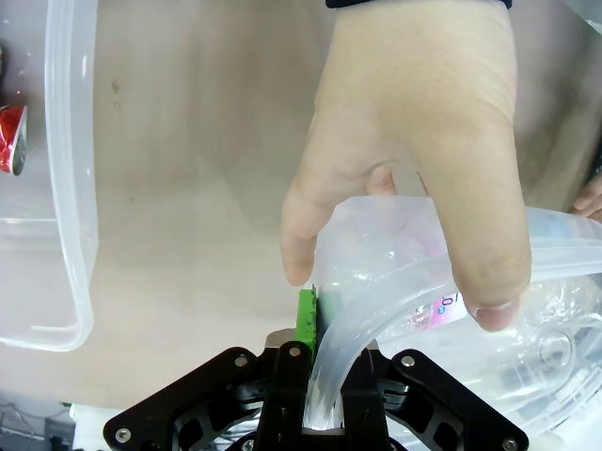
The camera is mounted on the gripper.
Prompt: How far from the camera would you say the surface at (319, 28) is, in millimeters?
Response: Approximately 212 millimeters

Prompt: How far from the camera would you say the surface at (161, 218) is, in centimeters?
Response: Approximately 26.5 centimeters

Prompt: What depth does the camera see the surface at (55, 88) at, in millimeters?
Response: Approximately 123 millimeters

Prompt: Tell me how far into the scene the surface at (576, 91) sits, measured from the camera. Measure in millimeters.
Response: Approximately 270 millimeters

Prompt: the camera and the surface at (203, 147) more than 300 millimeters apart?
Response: No

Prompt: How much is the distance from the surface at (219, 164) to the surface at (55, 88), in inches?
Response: Approximately 5.6 inches

